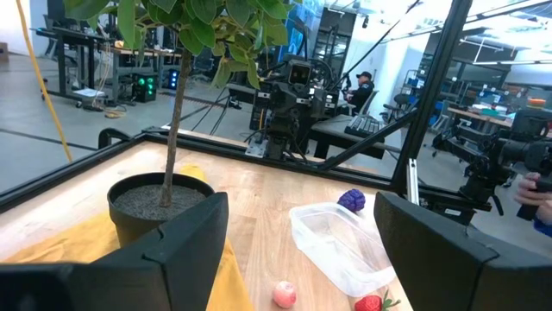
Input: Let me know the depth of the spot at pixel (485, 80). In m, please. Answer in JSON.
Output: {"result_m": 4.23}
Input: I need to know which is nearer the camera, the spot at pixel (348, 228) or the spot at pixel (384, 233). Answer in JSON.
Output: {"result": "spot at pixel (384, 233)"}
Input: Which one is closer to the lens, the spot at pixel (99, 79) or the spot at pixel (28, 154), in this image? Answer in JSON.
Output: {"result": "spot at pixel (28, 154)"}
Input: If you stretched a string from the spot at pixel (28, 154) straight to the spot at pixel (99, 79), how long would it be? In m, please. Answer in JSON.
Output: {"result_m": 1.89}
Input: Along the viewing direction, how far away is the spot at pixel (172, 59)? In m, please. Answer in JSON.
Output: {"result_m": 4.66}
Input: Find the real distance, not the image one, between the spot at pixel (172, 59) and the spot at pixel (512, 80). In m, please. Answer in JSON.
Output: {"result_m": 5.28}
